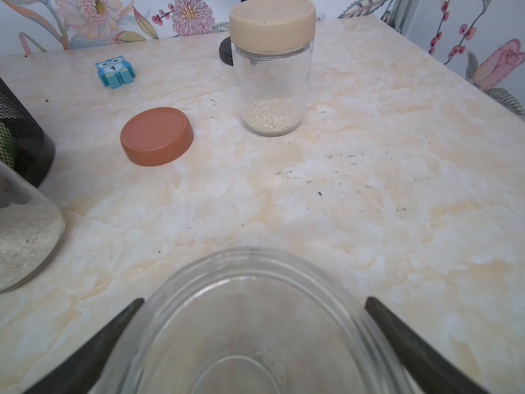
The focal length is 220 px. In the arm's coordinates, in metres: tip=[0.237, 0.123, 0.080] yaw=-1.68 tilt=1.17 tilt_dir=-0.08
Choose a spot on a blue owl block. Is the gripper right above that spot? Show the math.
Blue owl block: pixel (116, 73)
Where the gripper would land: (263, 342)
Offset right in the picture ~ -0.235 m
Offset up in the picture ~ 0.347 m
Picture right, in the arm's axes = (cos(yaw), sin(yaw)) = (cos(-1.68), sin(-1.68)) = (-0.109, -0.994)
Picture up, in the arm's axes = (-sin(yaw), cos(yaw)) = (0.994, -0.109)
Move = offset right * picture right + offset up * picture up = -0.235 * (-0.109, -0.994) + 0.347 * (0.994, -0.109) = (0.371, 0.196) m
New position = tip + move = (0.237, 0.123) + (0.371, 0.196) = (0.608, 0.319) m
Length of the move = sqrt(0.371**2 + 0.196**2) = 0.420 m
Lined up (within 0.02 m)? 0.420 >= 0.02, so no
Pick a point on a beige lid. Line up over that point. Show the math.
Beige lid: pixel (269, 25)
Where the gripper would land: (263, 342)
Offset right in the picture ~ 0.014 m
Offset up in the picture ~ 0.199 m
Picture right, in the arm's axes = (cos(yaw), sin(yaw)) = (cos(-1.68), sin(-1.68)) = (-0.109, -0.994)
Picture up, in the arm's axes = (-sin(yaw), cos(yaw)) = (0.994, -0.109)
Move = offset right * picture right + offset up * picture up = 0.014 * (-0.109, -0.994) + 0.199 * (0.994, -0.109) = (0.196, -0.036) m
New position = tip + move = (0.237, 0.123) + (0.196, -0.036) = (0.433, 0.087) m
Length of the move = sqrt(0.196**2 + (-0.036)**2) = 0.199 m
Lined up before the move (within 0.02 m)? 0.199 >= 0.02, so no
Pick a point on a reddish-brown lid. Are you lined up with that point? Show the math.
Reddish-brown lid: pixel (157, 134)
Where the gripper would land: (263, 342)
Offset right in the picture ~ -0.119 m
Offset up in the picture ~ 0.190 m
Picture right, in the arm's axes = (cos(yaw), sin(yaw)) = (cos(-1.68), sin(-1.68)) = (-0.109, -0.994)
Picture up, in the arm's axes = (-sin(yaw), cos(yaw)) = (0.994, -0.109)
Move = offset right * picture right + offset up * picture up = -0.119 * (-0.109, -0.994) + 0.190 * (0.994, -0.109) = (0.202, 0.098) m
New position = tip + move = (0.237, 0.123) + (0.202, 0.098) = (0.439, 0.221) m
Length of the move = sqrt(0.202**2 + 0.098**2) = 0.225 m
Lined up (within 0.02 m)? 0.225 >= 0.02, so no
